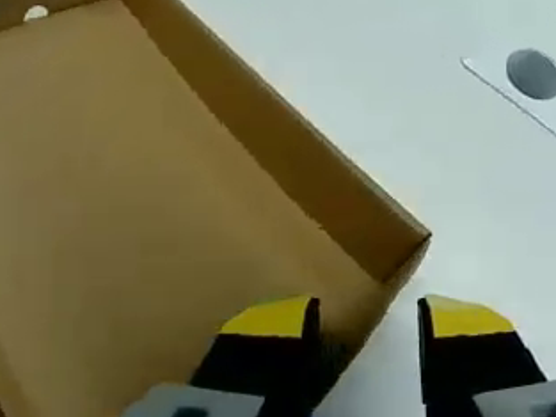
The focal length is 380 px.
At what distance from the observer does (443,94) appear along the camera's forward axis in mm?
193

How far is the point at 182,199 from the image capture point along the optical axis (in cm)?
17.3

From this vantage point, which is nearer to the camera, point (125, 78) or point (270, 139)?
point (270, 139)

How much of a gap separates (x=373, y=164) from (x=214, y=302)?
107 millimetres

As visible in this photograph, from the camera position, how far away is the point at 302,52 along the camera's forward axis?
0.22 meters

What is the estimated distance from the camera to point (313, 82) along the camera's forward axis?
0.21 meters

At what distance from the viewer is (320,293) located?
0.528 ft

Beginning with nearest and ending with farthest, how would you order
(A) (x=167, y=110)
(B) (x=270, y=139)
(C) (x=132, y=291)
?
(C) (x=132, y=291) → (B) (x=270, y=139) → (A) (x=167, y=110)

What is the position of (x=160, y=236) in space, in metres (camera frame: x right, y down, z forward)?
(-0.052, 0.014, 0.160)

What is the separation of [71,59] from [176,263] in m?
0.15

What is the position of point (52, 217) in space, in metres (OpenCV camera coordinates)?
(-0.104, 0.009, 0.149)

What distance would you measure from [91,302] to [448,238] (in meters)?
0.17

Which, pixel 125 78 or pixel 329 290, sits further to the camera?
pixel 125 78

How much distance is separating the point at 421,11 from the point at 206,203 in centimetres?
18.8

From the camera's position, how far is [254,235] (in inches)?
6.77

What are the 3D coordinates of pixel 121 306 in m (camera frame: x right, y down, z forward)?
(-0.064, 0.041, 0.139)

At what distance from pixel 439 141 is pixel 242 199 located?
10.9 cm

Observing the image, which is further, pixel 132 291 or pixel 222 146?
pixel 222 146

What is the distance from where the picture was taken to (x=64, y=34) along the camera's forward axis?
0.22 meters

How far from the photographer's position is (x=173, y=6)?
0.652 feet

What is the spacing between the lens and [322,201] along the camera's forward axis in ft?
0.55

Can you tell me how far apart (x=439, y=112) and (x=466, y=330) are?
0.14m

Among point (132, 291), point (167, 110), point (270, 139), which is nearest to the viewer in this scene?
point (132, 291)
